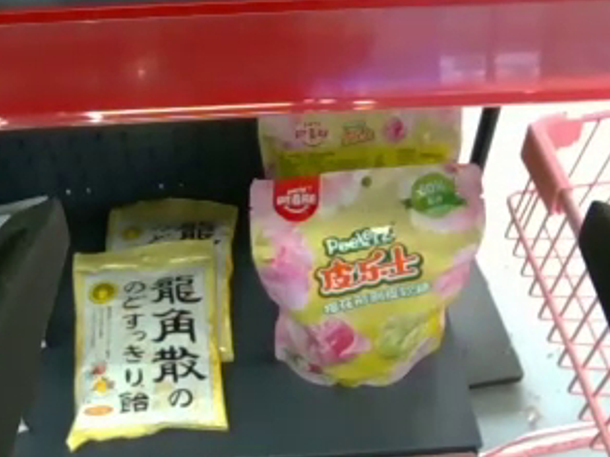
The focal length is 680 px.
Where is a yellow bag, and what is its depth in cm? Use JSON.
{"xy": [151, 348], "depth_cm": 58.4}
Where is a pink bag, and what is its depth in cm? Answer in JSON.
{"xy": [364, 278], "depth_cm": 50.7}
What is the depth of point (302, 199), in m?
0.49
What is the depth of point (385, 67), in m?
0.23
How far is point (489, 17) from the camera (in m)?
0.23
